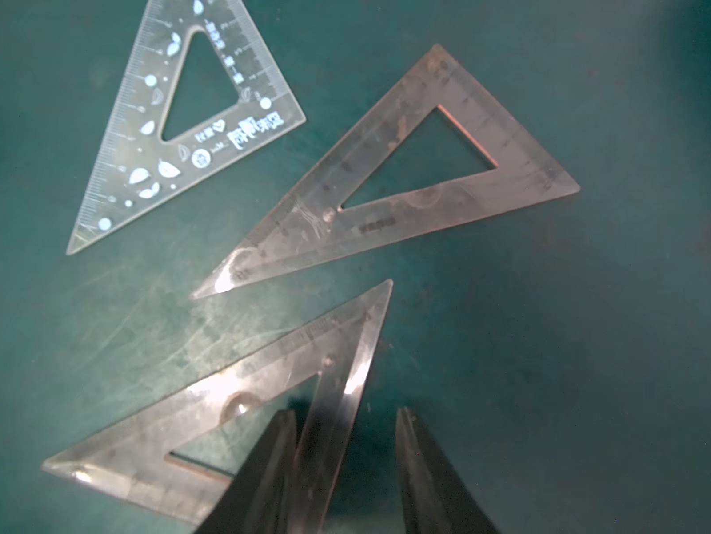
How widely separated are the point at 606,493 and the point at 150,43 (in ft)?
0.749

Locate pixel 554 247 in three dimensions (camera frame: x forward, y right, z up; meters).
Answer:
(0.120, 0.075, 0.007)

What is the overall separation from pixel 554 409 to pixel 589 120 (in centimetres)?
10.6

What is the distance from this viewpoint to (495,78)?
0.398 feet

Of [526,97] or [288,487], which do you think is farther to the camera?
[526,97]

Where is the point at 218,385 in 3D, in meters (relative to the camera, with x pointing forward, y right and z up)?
(0.101, -0.047, -0.038)

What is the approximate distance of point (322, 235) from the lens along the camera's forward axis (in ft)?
0.356

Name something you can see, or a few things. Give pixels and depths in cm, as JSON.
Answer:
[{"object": "smoky triangle", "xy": [226, 407], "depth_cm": 10.1}, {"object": "bluish triangle", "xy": [142, 151], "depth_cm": 10.3}, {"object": "bench", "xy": [595, 323], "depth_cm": 12.0}]

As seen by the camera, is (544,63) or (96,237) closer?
(96,237)

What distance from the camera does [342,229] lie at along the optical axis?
10.9 centimetres

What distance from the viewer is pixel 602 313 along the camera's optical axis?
120 mm

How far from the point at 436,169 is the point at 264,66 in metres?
0.075

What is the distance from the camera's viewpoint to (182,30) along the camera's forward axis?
0.108 m

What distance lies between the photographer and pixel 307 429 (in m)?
0.103

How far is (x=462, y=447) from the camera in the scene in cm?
11.0

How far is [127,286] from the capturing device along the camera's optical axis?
0.100m

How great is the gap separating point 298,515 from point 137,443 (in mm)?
59

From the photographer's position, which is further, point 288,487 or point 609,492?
point 609,492
